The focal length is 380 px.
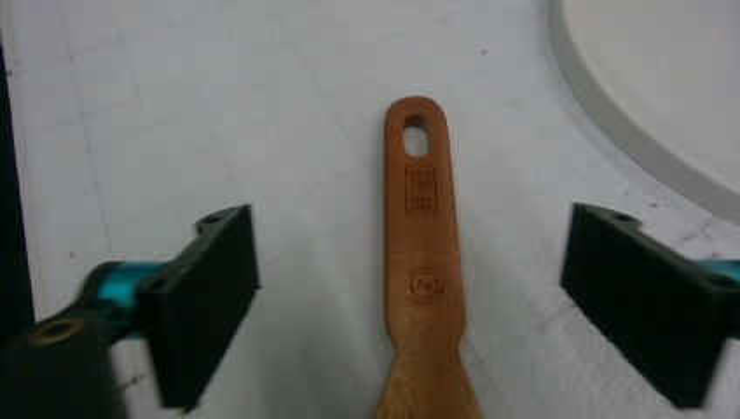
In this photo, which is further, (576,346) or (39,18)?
(39,18)

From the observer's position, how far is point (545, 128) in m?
0.153

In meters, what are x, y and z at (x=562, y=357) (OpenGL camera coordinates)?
(0.059, -0.045, -0.115)

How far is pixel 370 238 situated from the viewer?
13.3cm

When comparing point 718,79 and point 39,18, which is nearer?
point 718,79

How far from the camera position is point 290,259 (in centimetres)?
13.0

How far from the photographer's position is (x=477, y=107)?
0.158 m

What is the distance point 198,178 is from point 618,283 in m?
0.137

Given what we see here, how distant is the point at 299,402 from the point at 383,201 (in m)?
0.071

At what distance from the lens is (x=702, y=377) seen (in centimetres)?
6.1

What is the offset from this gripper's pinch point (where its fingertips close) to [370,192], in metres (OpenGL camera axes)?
(-0.008, 0.013, -0.029)

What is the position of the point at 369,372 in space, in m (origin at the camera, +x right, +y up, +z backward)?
(0.000, -0.049, -0.114)

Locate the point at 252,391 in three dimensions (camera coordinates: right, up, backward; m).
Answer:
(-0.035, -0.054, -0.112)

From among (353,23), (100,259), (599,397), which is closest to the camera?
(599,397)

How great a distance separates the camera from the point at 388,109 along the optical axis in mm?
150

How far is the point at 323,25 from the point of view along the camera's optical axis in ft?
0.594

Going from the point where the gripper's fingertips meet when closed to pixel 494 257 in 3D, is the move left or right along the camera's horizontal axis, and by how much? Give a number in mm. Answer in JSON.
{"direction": "right", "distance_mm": 34}

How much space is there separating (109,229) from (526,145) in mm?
160

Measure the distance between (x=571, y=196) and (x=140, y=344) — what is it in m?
0.149

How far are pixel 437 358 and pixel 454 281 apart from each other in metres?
0.023

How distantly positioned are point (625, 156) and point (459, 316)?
0.096 metres

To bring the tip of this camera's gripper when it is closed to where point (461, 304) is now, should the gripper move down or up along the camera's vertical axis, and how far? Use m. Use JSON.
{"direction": "down", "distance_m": 0.022}

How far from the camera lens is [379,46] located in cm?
17.4

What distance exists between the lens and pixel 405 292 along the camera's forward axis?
115 millimetres

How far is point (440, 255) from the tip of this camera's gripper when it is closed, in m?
0.017

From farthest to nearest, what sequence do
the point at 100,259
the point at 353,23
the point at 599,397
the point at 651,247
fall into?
the point at 353,23 > the point at 100,259 > the point at 599,397 > the point at 651,247

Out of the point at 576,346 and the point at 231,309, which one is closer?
the point at 231,309
